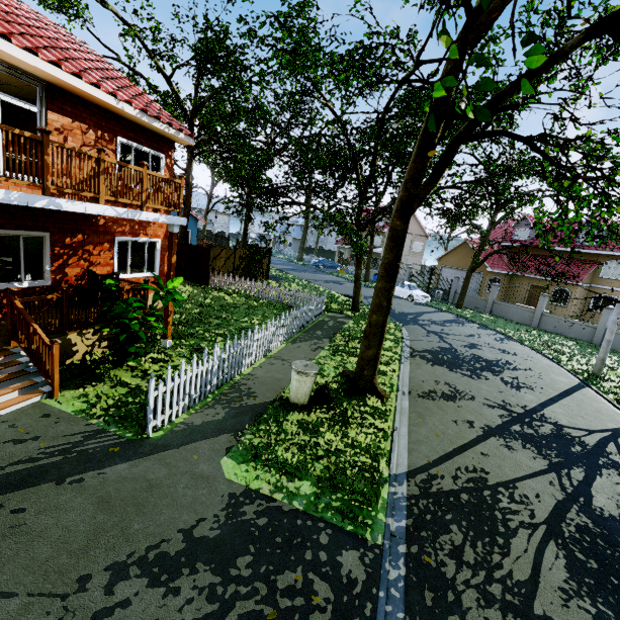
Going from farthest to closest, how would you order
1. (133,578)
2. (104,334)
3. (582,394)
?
(582,394), (104,334), (133,578)

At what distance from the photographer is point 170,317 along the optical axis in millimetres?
9439

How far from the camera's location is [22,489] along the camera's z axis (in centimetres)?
439

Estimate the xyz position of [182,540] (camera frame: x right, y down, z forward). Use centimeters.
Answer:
(-158, 286, 407)

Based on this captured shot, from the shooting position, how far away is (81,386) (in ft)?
22.6

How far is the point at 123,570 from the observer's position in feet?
11.9

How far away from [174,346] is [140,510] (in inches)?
224

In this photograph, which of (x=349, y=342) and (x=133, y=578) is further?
(x=349, y=342)

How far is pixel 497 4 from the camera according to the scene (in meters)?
5.99

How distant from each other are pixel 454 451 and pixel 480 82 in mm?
6979

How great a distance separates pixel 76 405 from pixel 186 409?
6.59 feet

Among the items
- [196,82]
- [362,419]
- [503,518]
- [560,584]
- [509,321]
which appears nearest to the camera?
[560,584]

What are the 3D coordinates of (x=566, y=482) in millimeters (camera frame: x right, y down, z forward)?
(5117, 3442, 6463)

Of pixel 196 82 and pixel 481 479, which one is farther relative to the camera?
pixel 196 82

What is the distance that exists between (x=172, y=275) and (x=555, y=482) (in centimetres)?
1016

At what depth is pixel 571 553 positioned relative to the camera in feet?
15.9

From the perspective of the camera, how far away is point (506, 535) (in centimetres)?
500

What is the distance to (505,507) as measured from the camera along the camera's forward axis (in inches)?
220

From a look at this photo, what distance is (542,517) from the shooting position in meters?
5.47

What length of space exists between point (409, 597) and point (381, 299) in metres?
5.57

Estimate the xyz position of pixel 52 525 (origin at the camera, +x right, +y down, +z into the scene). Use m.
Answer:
(-3.15, 2.63, 4.01)

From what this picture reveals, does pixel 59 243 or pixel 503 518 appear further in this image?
pixel 59 243

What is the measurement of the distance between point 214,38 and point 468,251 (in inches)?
1113
